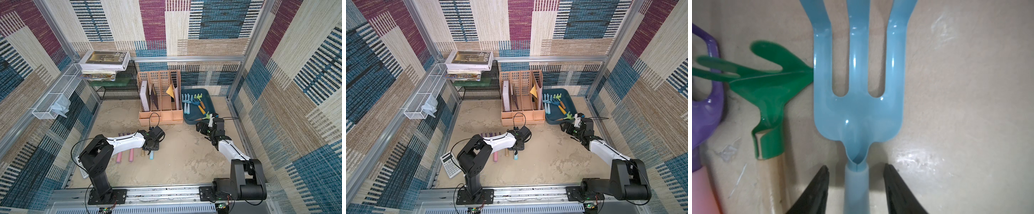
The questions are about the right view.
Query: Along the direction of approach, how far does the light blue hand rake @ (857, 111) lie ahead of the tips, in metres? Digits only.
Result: 0.012
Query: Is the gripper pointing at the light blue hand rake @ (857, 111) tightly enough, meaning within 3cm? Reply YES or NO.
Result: NO
